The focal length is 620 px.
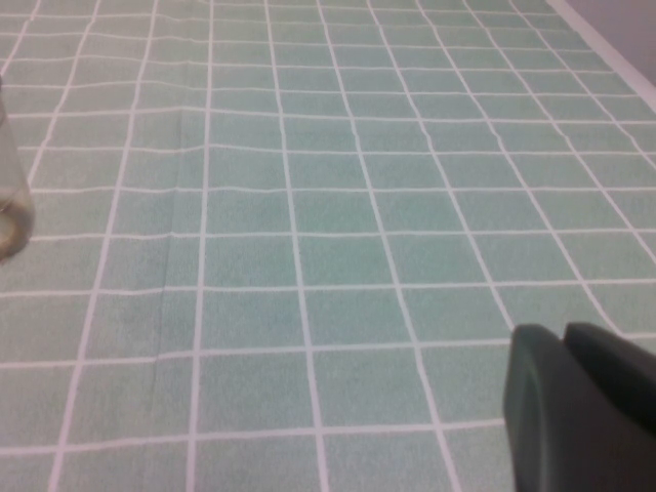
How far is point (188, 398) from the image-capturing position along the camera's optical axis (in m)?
0.259

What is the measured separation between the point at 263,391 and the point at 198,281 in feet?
0.242

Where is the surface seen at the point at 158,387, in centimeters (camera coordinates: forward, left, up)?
(26.2, 7.0, -5.4)

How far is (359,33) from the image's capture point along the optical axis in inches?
21.52

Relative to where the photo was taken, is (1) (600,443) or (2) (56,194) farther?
(2) (56,194)

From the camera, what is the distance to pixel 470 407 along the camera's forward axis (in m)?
0.267

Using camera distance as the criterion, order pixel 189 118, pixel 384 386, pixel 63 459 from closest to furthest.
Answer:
pixel 63 459, pixel 384 386, pixel 189 118

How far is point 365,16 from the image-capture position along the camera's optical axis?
57.3 centimetres

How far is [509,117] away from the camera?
45.6cm

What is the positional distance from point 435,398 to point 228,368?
0.091 meters

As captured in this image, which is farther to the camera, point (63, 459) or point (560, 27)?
point (560, 27)

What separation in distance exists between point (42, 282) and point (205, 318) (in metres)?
0.082

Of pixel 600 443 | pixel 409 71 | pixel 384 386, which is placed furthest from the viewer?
pixel 409 71

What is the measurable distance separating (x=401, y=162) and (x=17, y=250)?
229 millimetres

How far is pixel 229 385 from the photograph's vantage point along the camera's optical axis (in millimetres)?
265

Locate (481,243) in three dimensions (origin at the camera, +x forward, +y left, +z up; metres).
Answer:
(0.348, -0.086, 0.009)

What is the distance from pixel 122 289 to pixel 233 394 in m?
0.083

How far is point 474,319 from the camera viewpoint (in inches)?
12.00

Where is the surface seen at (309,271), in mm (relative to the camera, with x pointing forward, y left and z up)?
(321, 9, -6)

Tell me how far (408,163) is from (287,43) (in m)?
0.187

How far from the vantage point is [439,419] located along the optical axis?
0.856ft

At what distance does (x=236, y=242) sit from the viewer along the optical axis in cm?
33.3
